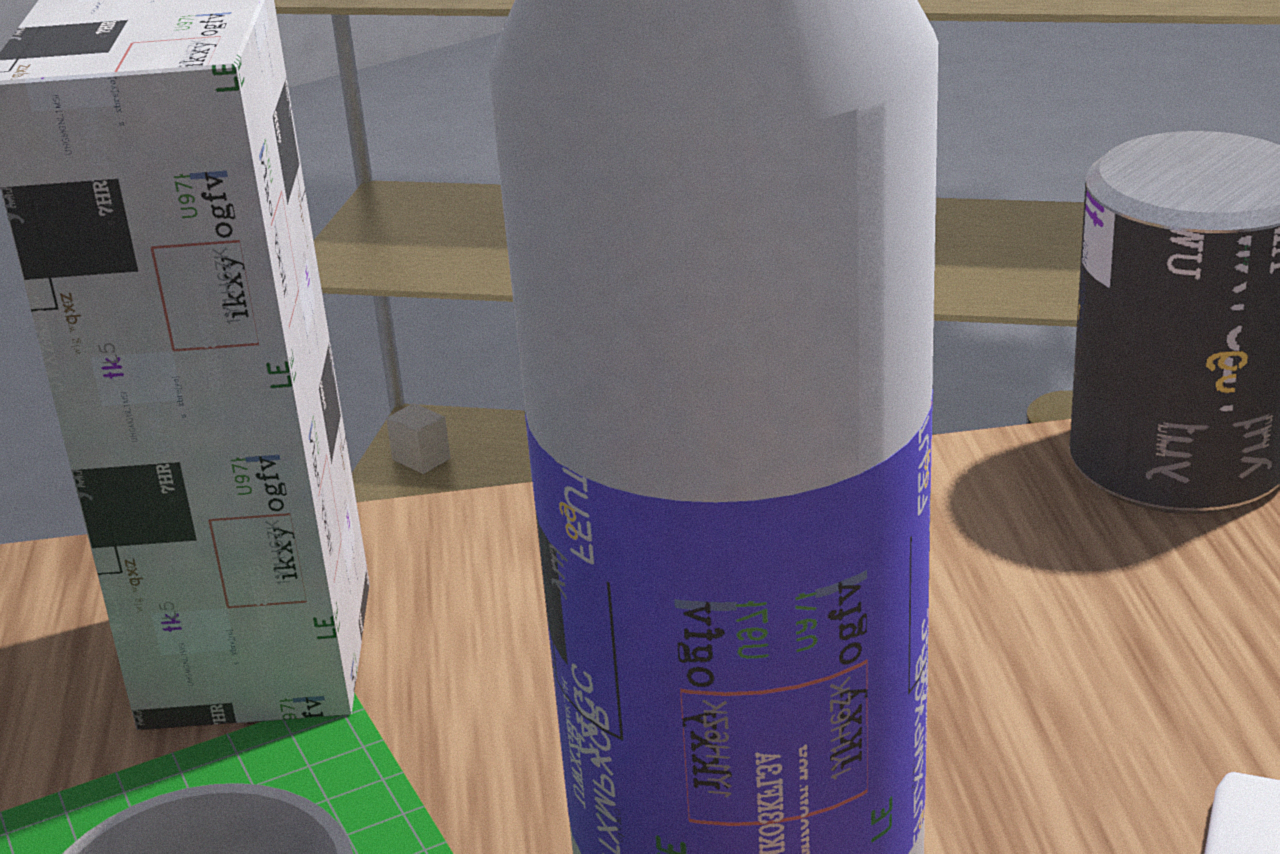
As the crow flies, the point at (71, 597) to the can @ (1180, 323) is 0.373 m.
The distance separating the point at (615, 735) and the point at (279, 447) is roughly 0.153 m.
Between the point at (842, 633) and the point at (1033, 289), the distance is 1.180 m.
